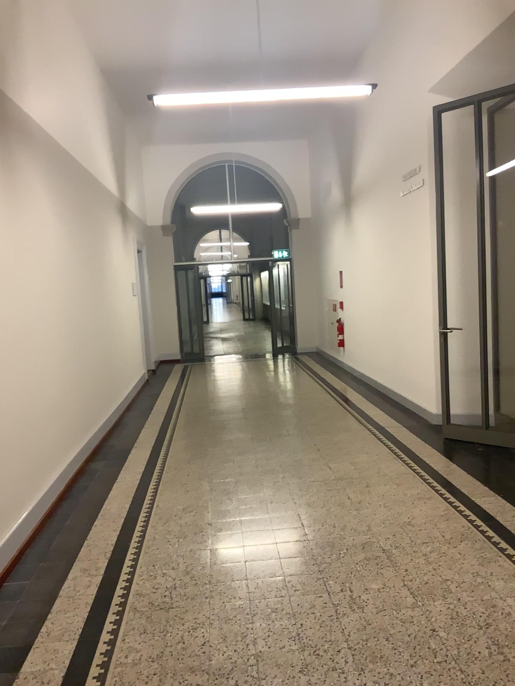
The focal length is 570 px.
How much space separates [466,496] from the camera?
13.1ft

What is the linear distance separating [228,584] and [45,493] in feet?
5.55

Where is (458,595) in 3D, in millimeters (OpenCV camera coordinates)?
(983, 1262, 2781)

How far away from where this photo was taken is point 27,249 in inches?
161

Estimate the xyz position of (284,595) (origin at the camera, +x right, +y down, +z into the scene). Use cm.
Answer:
(14, 131, 288)

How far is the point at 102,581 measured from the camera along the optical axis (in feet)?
10.2

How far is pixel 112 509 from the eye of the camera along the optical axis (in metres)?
4.12

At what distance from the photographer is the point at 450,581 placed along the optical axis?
2.90 metres

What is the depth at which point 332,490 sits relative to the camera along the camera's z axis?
4.27 m

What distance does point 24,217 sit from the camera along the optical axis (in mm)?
4066

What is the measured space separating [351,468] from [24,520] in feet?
8.28

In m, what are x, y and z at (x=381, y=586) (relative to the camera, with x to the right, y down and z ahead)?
(0.63, 1.27, 2.89)

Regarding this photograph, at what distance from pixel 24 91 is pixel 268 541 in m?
3.77

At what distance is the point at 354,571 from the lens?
307cm

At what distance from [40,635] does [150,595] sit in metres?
0.55

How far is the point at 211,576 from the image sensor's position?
10.2 feet
